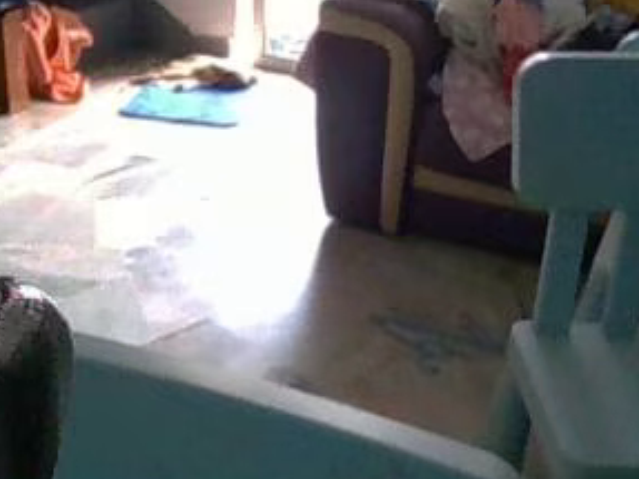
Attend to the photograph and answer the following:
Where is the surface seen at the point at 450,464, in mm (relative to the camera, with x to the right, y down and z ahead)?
(60, 103, 415)

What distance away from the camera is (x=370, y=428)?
427 millimetres

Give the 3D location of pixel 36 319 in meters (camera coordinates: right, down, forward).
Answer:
(-0.027, 0.008, 0.087)

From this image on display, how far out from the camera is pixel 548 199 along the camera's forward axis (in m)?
1.099

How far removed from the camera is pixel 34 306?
88 millimetres

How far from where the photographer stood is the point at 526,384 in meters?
1.092

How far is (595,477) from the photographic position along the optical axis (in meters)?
0.957

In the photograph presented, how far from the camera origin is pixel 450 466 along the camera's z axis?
1.354 ft

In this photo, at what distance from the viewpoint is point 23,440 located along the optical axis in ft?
0.273

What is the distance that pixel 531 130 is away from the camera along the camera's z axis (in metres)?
1.059

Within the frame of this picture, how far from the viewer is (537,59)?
3.401 feet
